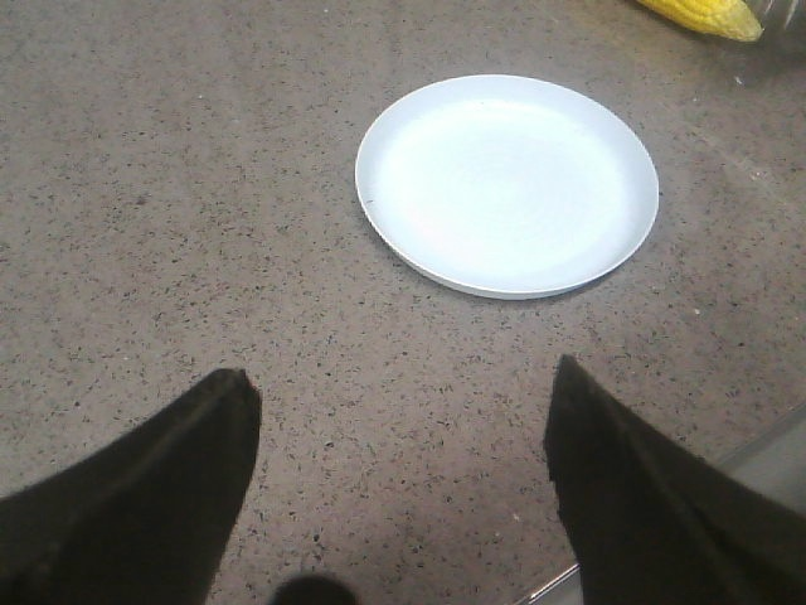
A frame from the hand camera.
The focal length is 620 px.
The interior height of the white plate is 0.016 m.
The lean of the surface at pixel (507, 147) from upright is 90°.
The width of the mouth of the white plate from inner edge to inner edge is 0.174 m.
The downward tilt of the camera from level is 57°.
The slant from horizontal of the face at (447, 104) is 35°.
